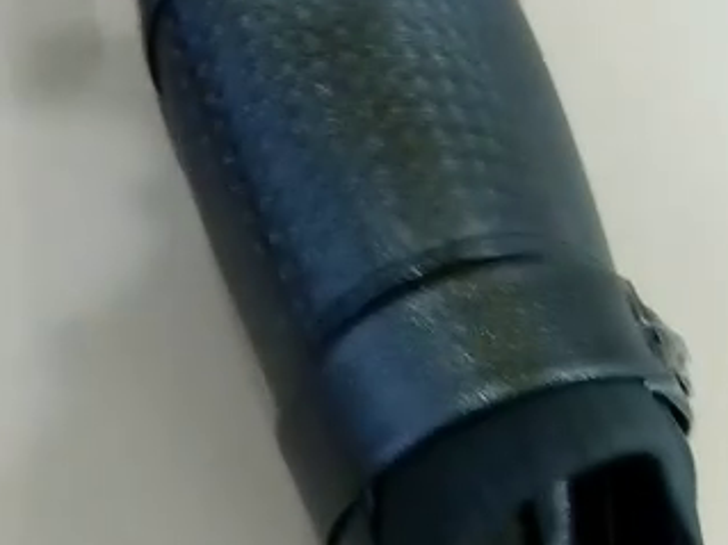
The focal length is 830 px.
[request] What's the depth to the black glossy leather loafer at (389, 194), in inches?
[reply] The camera is 5 inches from the black glossy leather loafer at (389, 194).
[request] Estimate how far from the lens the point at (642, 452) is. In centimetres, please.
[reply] About 13 centimetres from the camera.
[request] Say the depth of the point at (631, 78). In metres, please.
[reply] The point at (631, 78) sits about 0.22 metres away.
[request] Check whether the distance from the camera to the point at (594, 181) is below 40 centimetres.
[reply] Yes.
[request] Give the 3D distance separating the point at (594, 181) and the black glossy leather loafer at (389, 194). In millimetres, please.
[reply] ~100 millimetres
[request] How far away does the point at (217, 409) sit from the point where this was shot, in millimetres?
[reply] 200 millimetres, roughly.
